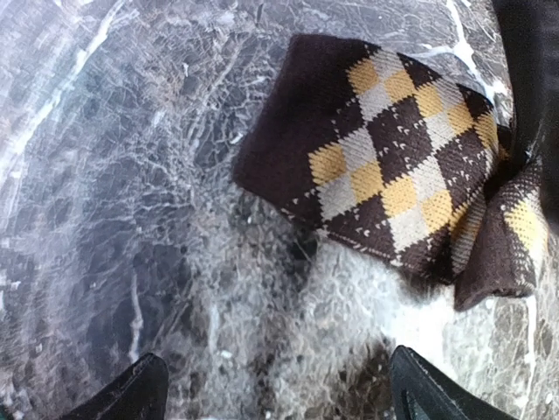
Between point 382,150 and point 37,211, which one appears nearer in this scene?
point 382,150

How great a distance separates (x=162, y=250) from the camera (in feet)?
0.367

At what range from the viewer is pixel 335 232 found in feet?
0.338

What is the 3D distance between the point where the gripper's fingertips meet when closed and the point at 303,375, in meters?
0.014

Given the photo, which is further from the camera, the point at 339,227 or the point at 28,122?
the point at 28,122

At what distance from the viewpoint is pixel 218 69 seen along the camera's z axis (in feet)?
0.429

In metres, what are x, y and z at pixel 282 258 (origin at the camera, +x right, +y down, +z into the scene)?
(0.004, 0.017, 0.108)

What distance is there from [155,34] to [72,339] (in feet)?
0.538

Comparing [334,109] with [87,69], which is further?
[87,69]

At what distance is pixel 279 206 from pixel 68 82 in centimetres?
15.0

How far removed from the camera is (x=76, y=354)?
0.103m

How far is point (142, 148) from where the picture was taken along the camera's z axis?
0.124 meters

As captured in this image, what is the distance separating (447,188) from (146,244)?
0.383ft

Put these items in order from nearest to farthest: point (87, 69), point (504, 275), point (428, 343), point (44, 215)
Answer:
point (504, 275) < point (428, 343) < point (44, 215) < point (87, 69)

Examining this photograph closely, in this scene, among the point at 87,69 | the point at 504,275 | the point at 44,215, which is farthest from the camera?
the point at 87,69

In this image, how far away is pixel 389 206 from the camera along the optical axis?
9.8cm

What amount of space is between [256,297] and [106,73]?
143mm

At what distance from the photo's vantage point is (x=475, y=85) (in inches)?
4.75

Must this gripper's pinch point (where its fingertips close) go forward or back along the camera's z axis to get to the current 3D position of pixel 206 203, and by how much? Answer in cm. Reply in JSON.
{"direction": "forward", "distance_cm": 2.5}

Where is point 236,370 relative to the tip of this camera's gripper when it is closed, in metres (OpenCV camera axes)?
(-0.015, 0.007, 0.009)

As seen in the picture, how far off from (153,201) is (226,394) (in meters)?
0.081

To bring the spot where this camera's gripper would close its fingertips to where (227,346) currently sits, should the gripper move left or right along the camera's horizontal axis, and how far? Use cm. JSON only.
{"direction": "left", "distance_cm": 1.9}

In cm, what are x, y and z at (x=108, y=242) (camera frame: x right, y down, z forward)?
(-7.0, 1.3, 11.4)

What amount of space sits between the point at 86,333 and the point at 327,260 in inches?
4.20

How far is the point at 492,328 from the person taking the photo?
0.094 m

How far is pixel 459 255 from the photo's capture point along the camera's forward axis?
0.093m

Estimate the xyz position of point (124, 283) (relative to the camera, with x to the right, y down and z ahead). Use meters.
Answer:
(-0.060, 0.030, 0.110)
